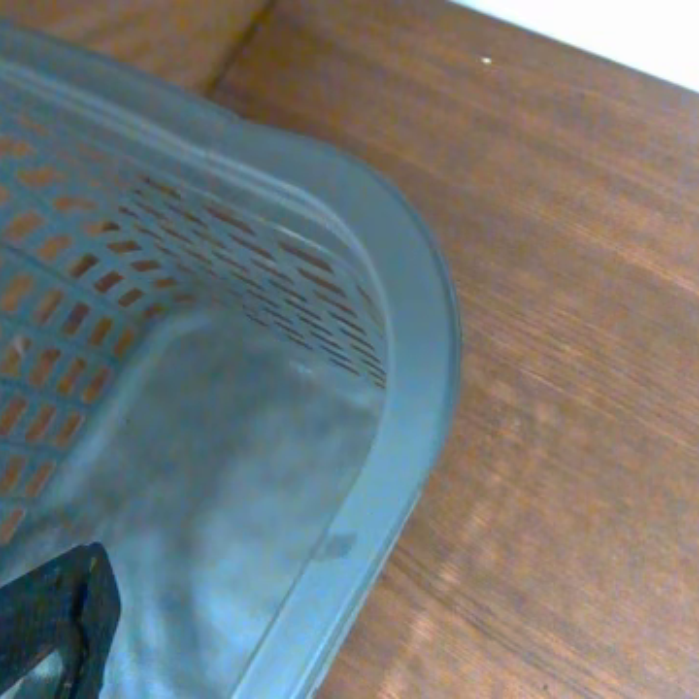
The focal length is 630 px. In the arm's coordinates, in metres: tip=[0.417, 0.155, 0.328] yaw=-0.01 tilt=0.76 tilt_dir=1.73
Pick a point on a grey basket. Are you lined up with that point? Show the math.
Grey basket: at (51, 206)
Spot straight below the gripper: (508, 546)
Error right in the picture ≈ -0.229 m
Error up in the picture ≈ 0.171 m
Picture right, in the arm's axes = (cos(yaw), sin(yaw)) = (cos(-0.01), sin(-0.01)) = (1.000, -0.010)
Picture up, in the arm's axes = (-sin(yaw), cos(yaw)) = (0.010, 1.000)
Move = error right * picture right + error up * picture up = -0.229 * (1.000, -0.010) + 0.171 * (0.010, 1.000) = (-0.227, 0.173) m
New position = tip + move = (0.417, 0.155) + (-0.227, 0.173) = (0.190, 0.328) m
Distance to move = sqrt((-0.227)^2 + 0.173^2) = 0.285 m
Lined up (within 0.02 m)? 0.285 >= 0.02, so no
